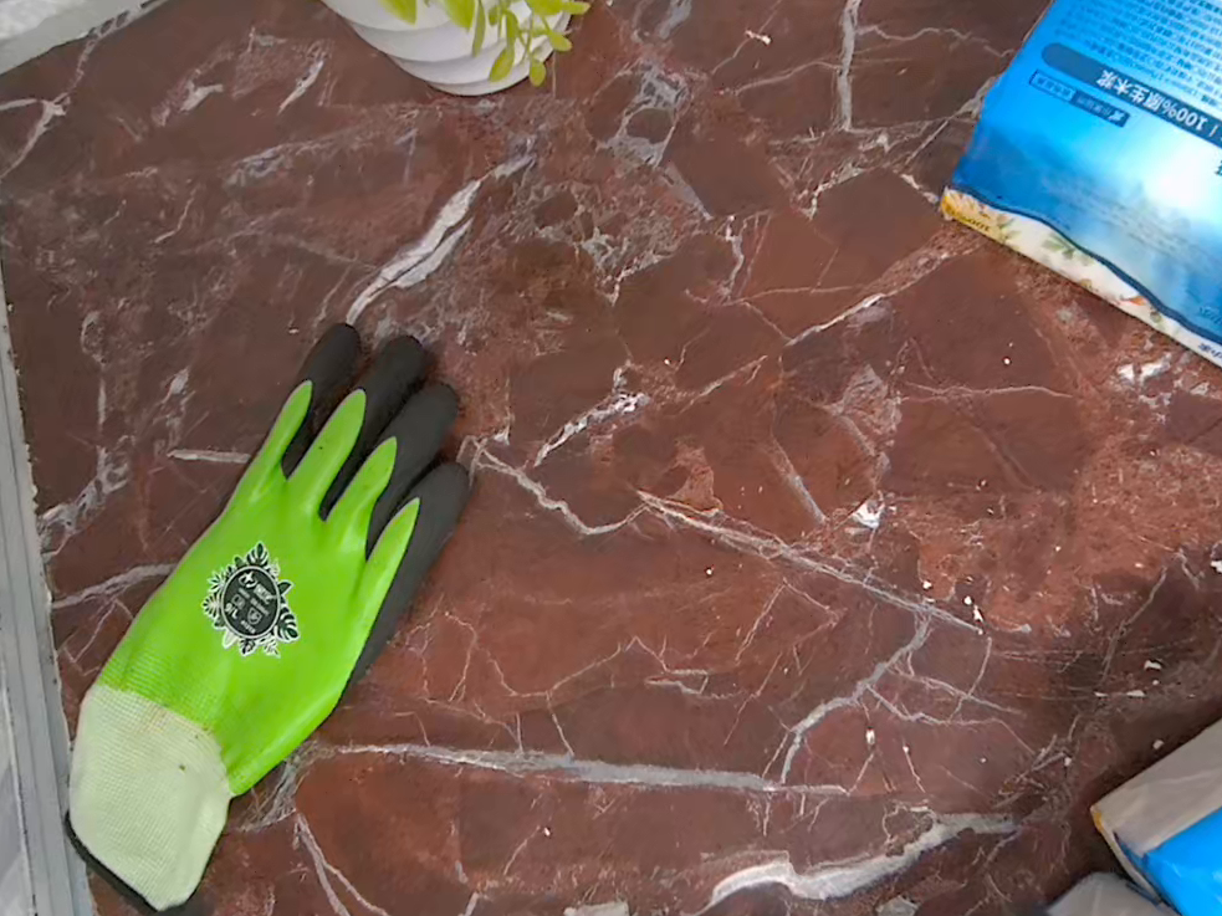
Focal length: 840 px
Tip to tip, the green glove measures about 22.9 centimeters.
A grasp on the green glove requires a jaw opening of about 9.4 centimeters.
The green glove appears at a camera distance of 35.4 centimeters.
